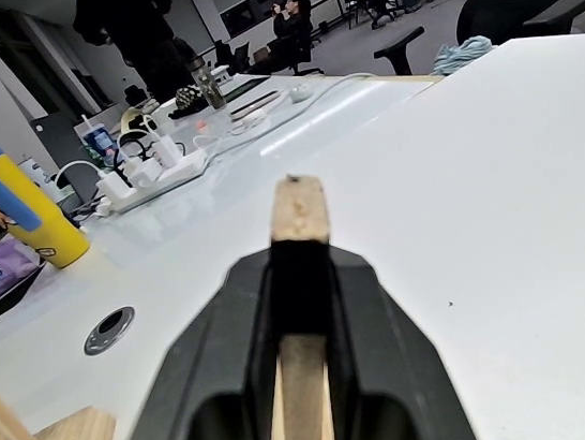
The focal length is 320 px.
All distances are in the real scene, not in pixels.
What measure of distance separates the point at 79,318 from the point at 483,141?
485 millimetres

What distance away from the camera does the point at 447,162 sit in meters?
0.310

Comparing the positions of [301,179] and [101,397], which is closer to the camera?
[301,179]

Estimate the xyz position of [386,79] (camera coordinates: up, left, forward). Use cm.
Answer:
(25.3, -17.0, 61.7)

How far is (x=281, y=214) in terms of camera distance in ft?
0.263

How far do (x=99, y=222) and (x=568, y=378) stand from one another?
2.741 feet

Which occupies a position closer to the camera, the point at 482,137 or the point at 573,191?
the point at 573,191

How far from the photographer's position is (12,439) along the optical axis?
0.509 feet

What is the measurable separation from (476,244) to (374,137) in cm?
24.5

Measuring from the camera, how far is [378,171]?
1.164 ft

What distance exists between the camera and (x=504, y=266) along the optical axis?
0.194 m

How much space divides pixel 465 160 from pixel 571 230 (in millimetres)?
121

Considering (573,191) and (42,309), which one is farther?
(42,309)

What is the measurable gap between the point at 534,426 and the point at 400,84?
53.2 centimetres

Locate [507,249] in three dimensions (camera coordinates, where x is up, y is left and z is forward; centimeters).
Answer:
(-1.9, -13.3, 20.3)

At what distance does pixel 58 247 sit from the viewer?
0.573 m

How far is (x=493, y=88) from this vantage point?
1.275ft

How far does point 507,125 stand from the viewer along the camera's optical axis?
0.316m

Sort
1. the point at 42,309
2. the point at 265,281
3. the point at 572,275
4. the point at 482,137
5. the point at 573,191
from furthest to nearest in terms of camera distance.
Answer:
the point at 42,309 > the point at 482,137 > the point at 573,191 > the point at 572,275 > the point at 265,281

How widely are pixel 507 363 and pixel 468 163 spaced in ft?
0.632

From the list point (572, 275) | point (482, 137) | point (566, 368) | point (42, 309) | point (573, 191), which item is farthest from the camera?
point (42, 309)

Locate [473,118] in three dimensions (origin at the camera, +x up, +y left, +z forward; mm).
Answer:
(106, -190, 355)

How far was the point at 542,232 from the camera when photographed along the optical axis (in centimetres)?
20.2
